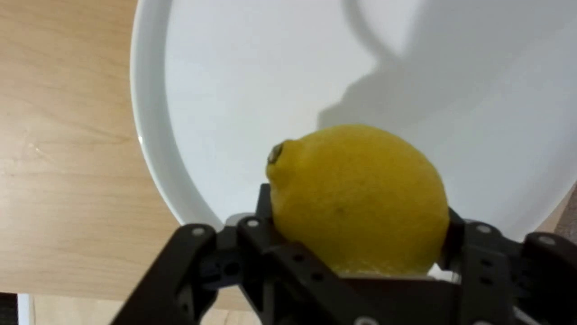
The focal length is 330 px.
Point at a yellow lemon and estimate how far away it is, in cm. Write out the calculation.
Location: (356, 180)
Edges: (271, 200), (446, 200)
Size in the image = 446 - 271 = 175 px
Actual size ≈ 6.6 cm
Depth = focal length × actual size / size in the image = 330 × 6.6 / 175 = 12.4 cm
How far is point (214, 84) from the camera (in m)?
0.170
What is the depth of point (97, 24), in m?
0.159
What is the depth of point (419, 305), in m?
0.087
